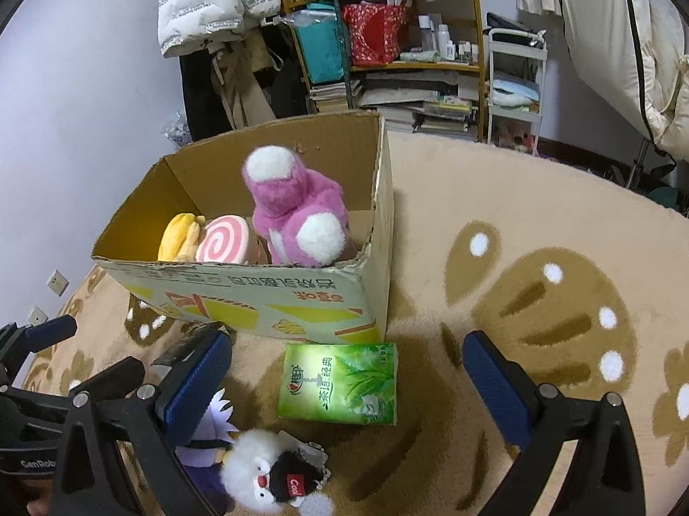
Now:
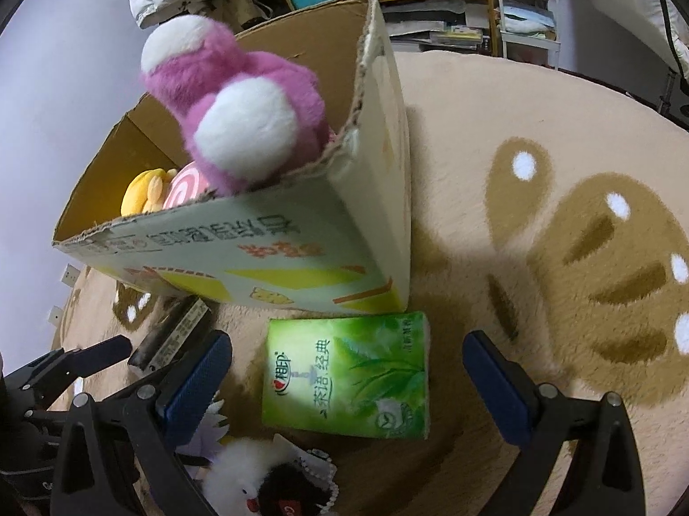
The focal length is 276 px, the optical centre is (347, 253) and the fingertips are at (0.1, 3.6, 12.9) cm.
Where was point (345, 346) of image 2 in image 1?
[342, 361]
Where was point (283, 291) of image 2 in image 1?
[302, 323]
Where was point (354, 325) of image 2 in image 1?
[349, 348]
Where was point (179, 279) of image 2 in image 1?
[218, 307]
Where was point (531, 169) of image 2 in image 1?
[484, 247]
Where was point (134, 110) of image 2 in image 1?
[173, 155]
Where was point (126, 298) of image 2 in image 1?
[140, 316]
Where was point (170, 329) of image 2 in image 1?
[190, 348]
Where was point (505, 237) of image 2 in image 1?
[457, 297]
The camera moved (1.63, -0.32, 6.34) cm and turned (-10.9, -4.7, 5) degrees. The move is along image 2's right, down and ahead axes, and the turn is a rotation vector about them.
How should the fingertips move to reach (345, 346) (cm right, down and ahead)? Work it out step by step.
Match in image 1: (342, 361)
Lens distortion: too large to triangulate
Depth ≈ 10.8 cm
Right of the camera ≈ -0.1 cm
Down from the camera ≈ 3.8 cm
From the fingertips = (right, down, depth) - fingertips = (-0.1, 3.8, 10.8) - (0.1, 3.6, 12.9) = (-0.2, 0.2, -2.1) cm
Would closing now pinch that exact spot? yes
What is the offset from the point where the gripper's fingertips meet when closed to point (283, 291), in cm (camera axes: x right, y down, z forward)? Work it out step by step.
Match in image 1: (302, 323)
Lens distortion: small
Without the rotation = (302, 323) rotated by (10.9, 4.7, -5) degrees = (330, 271)
Shift in x = 330 - 283 = 47 px
Pixels from centre = 330 - 347 = -17 px
Depth = (focal length · move right - pixels from centre · move ahead) / shift = (276 · 1.63 - (-17) · 6.34) / 47 = (449.88 - (-107.78)) / 47 = 557.66 / 47 = 11.9 cm
Right of the camera = (x - centre x) · depth / focal length = (283 - 347) · 11.9 / 276 = -2.8 cm
Down from the camera = (y - centre y) · depth / focal length = (291 - 253) · 11.9 / 276 = 1.6 cm
From the fingertips = (right, down, depth) - fingertips = (-2.8, 1.6, 11.9) - (0.1, 3.6, 12.9) = (-2.9, -2.0, -1.0) cm
Would closing now pinch that exact spot? no
